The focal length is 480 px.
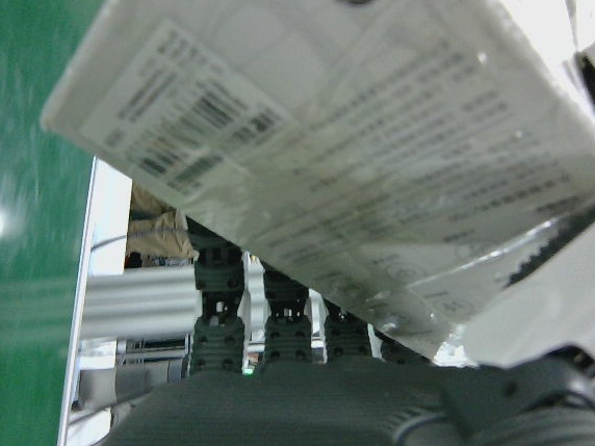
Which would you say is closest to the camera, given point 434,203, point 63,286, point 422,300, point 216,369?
point 434,203

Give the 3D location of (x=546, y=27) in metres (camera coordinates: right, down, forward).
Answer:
(0.043, -0.034, 0.084)

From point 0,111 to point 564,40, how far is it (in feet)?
0.907

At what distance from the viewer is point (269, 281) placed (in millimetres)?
177

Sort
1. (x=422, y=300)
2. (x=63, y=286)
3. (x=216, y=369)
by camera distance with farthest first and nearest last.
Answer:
(x=63, y=286) → (x=216, y=369) → (x=422, y=300)

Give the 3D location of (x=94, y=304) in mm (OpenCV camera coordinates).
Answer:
(-204, 82, 482)

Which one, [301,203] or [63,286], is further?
[63,286]

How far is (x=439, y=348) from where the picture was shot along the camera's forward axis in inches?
5.47

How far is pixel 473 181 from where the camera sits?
0.315 feet

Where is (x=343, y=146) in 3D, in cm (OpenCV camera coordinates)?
(0.9, -1.5, 9.4)

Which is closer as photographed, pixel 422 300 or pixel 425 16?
pixel 425 16

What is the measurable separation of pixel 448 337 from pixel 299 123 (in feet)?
0.255

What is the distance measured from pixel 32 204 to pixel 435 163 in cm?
27.4

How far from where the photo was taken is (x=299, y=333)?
177 mm

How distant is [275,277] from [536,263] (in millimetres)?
96

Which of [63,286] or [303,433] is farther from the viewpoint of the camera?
[63,286]

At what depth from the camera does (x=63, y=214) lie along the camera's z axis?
0.336 m

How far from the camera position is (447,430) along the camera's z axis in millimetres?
77

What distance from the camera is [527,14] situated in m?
0.078

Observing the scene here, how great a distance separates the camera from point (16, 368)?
0.264 metres

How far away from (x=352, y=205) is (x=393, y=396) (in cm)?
4.0

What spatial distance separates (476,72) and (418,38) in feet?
0.038

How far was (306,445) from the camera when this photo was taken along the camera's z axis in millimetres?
78
